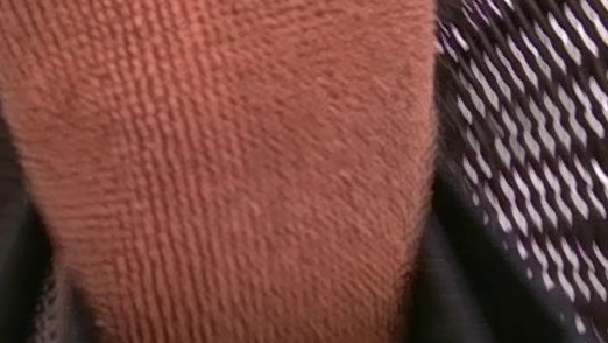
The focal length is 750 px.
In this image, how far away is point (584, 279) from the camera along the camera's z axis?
0.235 meters

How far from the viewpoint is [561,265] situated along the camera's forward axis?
0.242m

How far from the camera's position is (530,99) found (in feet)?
0.826

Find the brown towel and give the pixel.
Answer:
(210, 111)

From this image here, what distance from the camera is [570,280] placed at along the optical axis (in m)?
0.240

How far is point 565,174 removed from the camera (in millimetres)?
241

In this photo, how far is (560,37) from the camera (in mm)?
237
